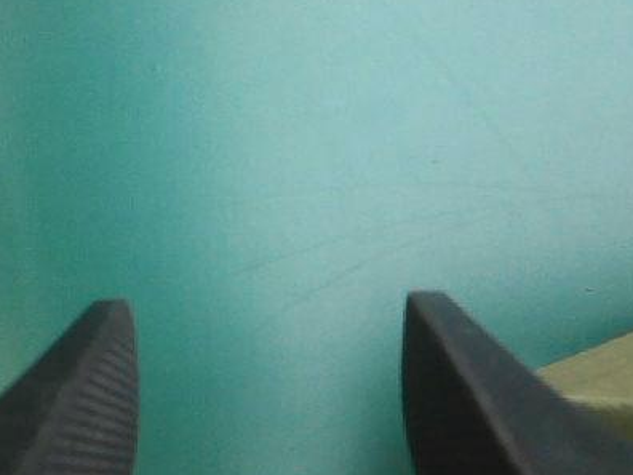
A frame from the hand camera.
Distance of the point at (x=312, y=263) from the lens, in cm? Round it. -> 36
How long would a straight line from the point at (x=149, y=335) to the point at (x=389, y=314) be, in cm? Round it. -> 11
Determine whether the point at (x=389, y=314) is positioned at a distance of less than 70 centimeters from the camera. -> yep
